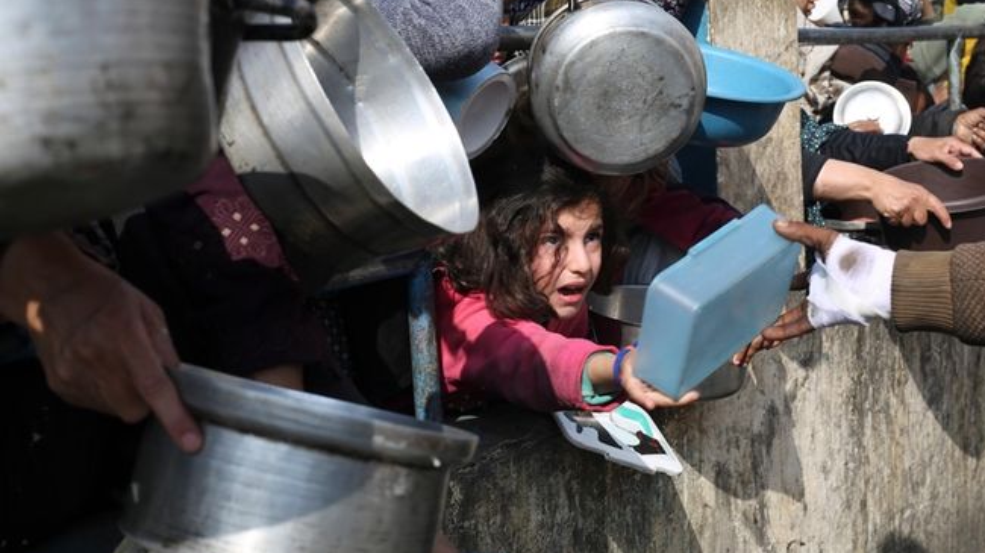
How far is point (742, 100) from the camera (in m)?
3.326
